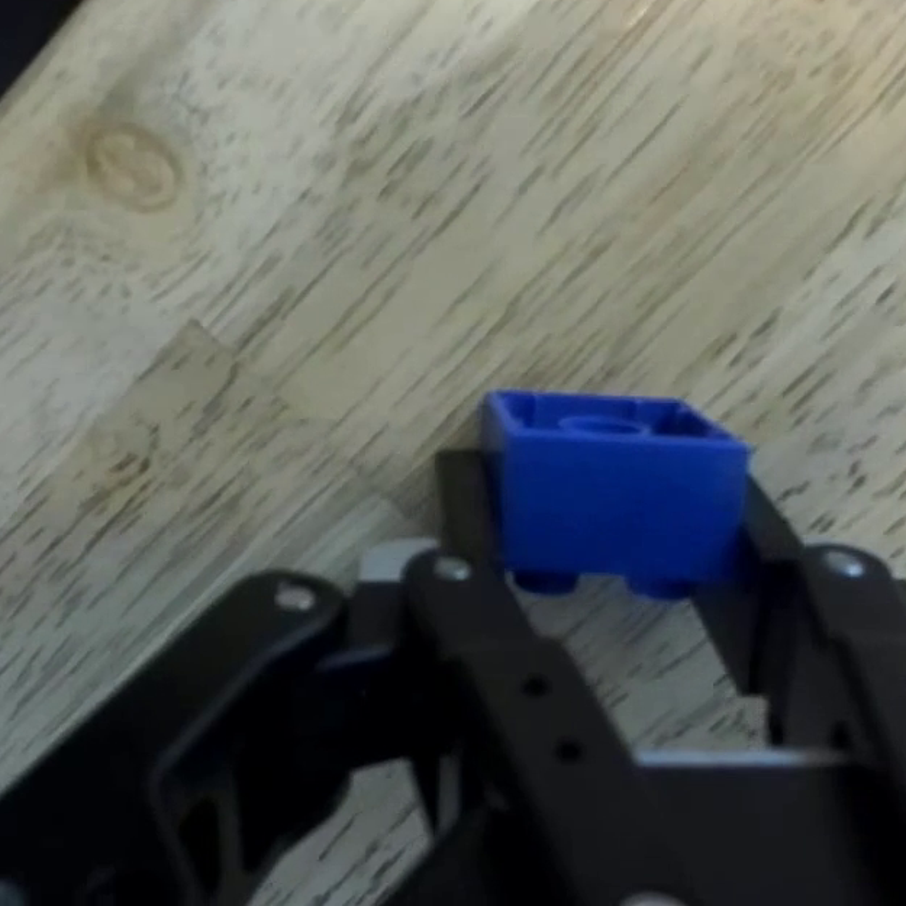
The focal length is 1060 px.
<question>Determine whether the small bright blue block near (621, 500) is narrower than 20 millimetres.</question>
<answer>No.</answer>
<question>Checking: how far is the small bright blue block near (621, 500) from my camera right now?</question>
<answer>138 millimetres.</answer>
